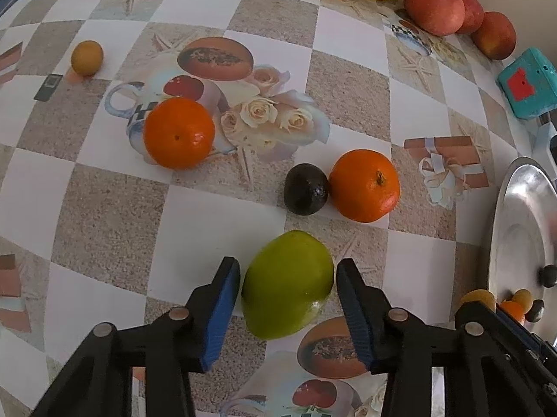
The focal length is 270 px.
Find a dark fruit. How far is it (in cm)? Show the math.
Position in the image: (306, 189)
Edges: (301, 215), (311, 164)
Apparent span = √((311 - 301)² + (215 - 164)²) = 52 px
Actual span ≈ 2.7 cm
Distance from the camera = focal length · actual span / apparent span = 270 · 2.7 / 52 = 14.0 cm
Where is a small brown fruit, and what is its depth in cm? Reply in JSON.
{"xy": [87, 57], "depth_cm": 12.0}
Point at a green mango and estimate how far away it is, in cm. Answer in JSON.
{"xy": [287, 285], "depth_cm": 10.4}
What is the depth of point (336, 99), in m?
0.173
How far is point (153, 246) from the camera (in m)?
0.124
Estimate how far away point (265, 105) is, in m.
0.159
